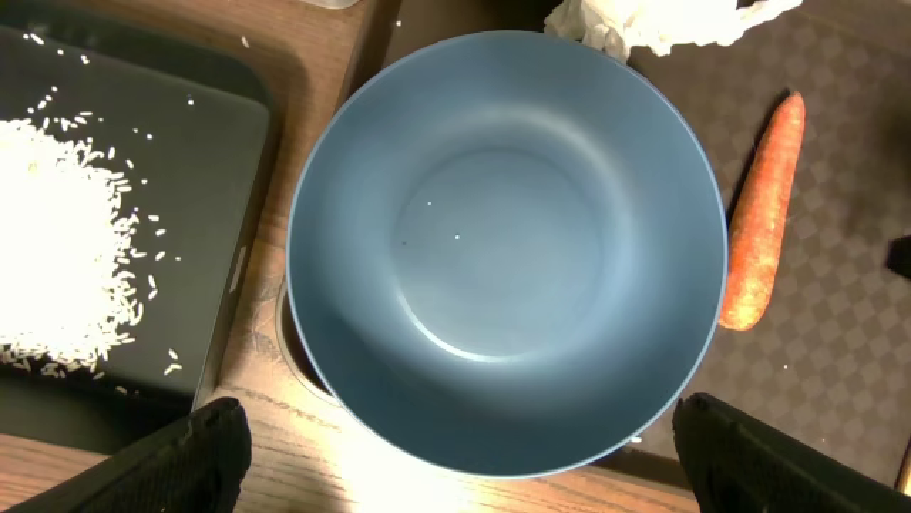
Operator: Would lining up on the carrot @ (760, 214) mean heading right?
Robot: yes
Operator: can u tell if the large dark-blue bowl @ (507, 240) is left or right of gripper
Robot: right
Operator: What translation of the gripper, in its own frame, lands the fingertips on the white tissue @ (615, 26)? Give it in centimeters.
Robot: right by 8.0 centimeters / up by 7.5 centimeters / forward by 19.2 centimeters
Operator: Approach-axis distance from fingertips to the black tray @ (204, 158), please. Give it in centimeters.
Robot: 16.3 centimeters
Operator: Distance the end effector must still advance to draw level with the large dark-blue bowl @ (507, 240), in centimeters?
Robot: 16.0 centimeters
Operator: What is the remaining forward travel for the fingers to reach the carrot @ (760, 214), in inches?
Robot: 6.3 inches
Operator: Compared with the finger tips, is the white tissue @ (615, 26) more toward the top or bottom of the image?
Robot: top
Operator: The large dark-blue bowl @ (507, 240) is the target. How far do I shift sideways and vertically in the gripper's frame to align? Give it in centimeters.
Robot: right by 2.7 centimeters / down by 3.0 centimeters
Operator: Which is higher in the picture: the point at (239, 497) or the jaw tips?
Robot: the jaw tips
